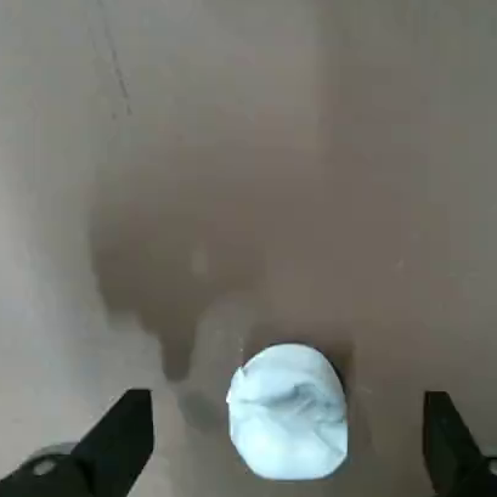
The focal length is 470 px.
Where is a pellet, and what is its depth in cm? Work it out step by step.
Location: (286, 429)
Edges: (282, 344), (292, 480)
Apparent size = √((292 - 282)² + (480 - 344)²) = 136 px
Real size ≈ 4.4 cm
Distance = focal length · real size / apparent size = 470 · 4.4 / 136 = 15.2 cm
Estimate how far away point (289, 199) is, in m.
0.145
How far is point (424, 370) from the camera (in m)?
0.164
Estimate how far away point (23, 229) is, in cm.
14.7
